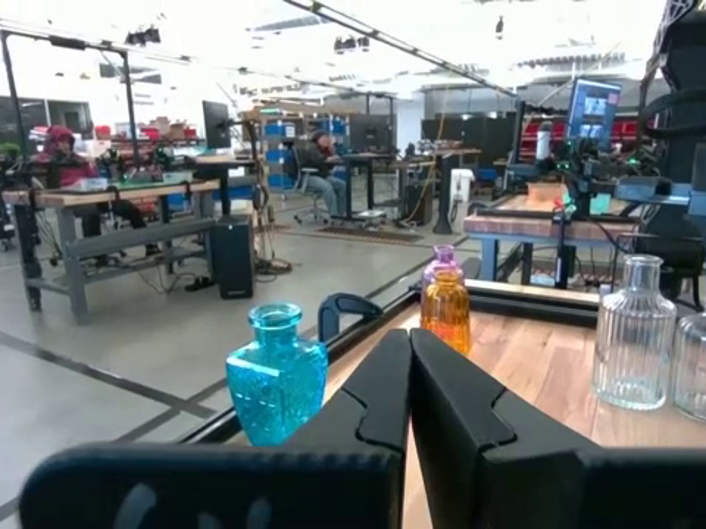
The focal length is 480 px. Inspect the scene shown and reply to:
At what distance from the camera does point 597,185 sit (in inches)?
68.03

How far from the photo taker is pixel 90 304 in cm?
382.4

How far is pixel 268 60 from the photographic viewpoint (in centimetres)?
593.3

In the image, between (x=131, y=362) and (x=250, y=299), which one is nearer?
(x=131, y=362)

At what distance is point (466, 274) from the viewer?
241.6cm

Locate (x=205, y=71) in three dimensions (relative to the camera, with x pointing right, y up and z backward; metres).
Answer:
(-1.767, 2.318, -5.765)

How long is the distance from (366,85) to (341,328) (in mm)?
5821

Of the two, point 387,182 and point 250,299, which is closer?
point 250,299

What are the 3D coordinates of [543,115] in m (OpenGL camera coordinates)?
(1.425, 1.116, -3.505)

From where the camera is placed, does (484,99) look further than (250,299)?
Yes

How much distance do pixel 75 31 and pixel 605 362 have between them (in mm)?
6054

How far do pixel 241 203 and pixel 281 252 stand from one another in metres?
0.928

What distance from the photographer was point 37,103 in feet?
16.503

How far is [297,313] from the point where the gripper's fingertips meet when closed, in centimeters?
31.8

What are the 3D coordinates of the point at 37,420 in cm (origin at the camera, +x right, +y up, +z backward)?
(-145.5, -72.4, -222.2)

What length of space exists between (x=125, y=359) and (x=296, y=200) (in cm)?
444.3

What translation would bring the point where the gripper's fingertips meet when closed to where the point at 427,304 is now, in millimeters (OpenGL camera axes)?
(82, -32, -501)

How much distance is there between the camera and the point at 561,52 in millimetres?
5387

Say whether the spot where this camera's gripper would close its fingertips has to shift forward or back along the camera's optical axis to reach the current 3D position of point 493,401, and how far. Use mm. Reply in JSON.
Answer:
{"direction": "back", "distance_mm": 40}

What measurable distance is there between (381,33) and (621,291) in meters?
5.988

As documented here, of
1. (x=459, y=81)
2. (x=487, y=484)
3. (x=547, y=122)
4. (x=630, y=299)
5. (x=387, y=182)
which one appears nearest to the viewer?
(x=487, y=484)

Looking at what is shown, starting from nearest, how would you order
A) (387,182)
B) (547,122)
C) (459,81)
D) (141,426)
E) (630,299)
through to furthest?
(630,299)
(141,426)
(547,122)
(459,81)
(387,182)

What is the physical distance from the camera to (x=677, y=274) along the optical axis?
638mm

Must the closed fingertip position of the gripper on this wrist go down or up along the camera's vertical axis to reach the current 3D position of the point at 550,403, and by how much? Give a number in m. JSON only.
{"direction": "down", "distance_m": 0.128}

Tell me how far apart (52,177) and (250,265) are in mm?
1562

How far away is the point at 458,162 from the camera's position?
6038mm

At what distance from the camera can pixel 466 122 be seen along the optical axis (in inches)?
231.38
